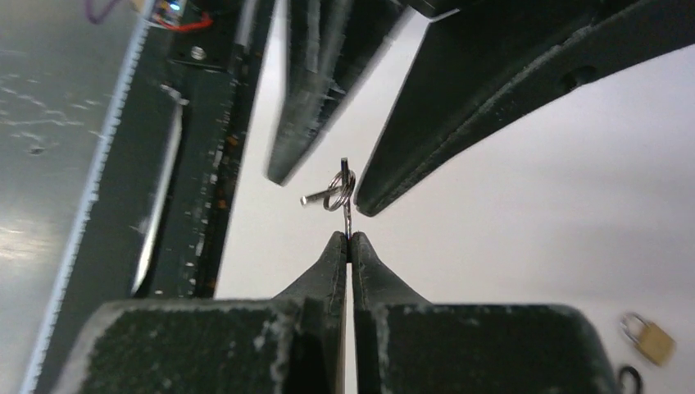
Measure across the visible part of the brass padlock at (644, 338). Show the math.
True span: about 3.7 cm
Endpoints: (636, 349), (656, 325)
Span in pixels = sqrt((656 - 636)^2 + (349 - 325)^2) = 31 px
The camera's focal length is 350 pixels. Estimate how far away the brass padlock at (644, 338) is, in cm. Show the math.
Distance = focal length * true span / span in pixels = 350 * 3.7 / 31 = 41.8 cm
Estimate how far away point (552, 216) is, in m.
0.429
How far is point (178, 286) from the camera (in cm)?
35.5
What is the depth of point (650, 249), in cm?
43.3
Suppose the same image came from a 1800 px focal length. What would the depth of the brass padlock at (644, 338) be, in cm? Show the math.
Distance = focal length * true span / span in pixels = 1800 * 3.7 / 31 = 214.8 cm
